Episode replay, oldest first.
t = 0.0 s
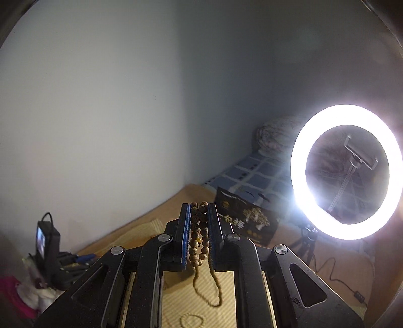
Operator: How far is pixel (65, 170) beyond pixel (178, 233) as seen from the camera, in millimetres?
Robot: 248 mm
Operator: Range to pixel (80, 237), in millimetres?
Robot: 404 mm
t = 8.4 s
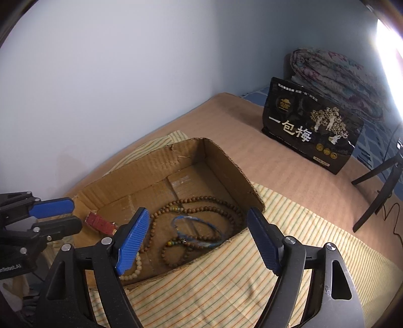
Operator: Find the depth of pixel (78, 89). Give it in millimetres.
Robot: 223 mm
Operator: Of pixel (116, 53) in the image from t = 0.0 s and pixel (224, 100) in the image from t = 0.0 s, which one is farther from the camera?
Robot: pixel (224, 100) in the image from t = 0.0 s
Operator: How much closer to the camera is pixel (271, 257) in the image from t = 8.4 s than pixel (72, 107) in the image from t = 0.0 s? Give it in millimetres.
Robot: 231 mm
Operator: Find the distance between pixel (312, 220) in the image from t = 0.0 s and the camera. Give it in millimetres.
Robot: 260 mm
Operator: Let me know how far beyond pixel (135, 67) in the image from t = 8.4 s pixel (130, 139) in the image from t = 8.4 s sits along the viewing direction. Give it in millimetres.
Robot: 100 mm
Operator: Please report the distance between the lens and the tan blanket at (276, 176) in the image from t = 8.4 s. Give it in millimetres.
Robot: 276 mm
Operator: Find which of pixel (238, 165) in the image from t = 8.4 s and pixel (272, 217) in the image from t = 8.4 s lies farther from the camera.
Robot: pixel (238, 165) in the image from t = 8.4 s
